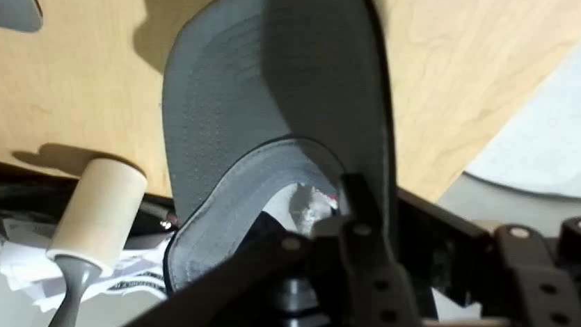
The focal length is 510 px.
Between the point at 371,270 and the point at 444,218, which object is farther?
the point at 444,218

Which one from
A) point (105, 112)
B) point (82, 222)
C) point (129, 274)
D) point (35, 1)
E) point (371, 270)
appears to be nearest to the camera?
point (371, 270)

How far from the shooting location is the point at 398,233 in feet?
0.521

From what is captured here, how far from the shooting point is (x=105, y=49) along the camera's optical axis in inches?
15.03

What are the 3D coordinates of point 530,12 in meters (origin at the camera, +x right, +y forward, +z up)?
(0.133, 0.284, 0.084)

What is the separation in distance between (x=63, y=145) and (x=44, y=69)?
12.6 cm

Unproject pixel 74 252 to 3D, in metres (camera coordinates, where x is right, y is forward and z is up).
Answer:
(-0.203, 0.478, -0.084)

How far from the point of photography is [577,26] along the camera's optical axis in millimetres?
286

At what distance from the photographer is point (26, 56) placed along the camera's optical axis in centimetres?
40.8

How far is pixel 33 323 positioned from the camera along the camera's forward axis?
3.055ft

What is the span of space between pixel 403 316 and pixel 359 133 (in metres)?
0.084

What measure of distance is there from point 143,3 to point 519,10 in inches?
9.09

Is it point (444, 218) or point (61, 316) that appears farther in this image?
point (61, 316)

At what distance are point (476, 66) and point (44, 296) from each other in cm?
56.7

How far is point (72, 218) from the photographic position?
0.496m

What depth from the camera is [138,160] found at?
52.0cm

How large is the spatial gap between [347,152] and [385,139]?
1.8 centimetres

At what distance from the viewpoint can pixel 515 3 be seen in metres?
0.282

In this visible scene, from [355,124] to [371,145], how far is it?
1.1 centimetres

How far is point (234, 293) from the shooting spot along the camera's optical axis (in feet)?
0.337

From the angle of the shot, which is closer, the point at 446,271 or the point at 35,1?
the point at 446,271

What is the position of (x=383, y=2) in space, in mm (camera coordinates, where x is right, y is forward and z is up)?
(54, 299, 94)

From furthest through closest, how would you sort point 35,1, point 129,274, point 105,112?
point 129,274, point 105,112, point 35,1
